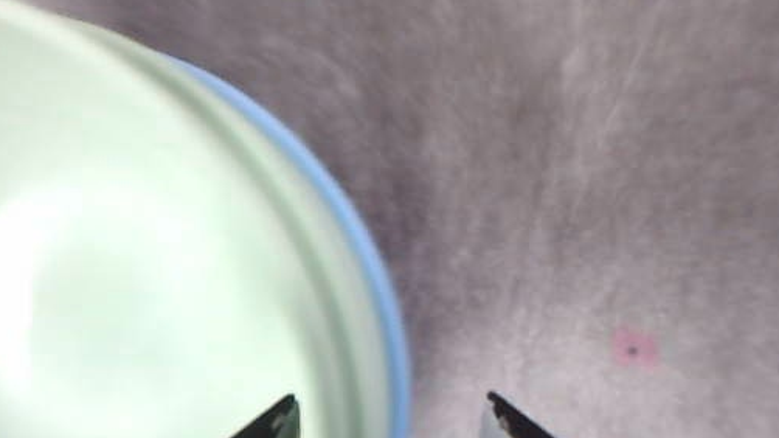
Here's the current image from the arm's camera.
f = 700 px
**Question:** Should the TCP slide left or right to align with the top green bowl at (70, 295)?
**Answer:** left

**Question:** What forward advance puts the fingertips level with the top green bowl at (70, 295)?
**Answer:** 5.5 cm

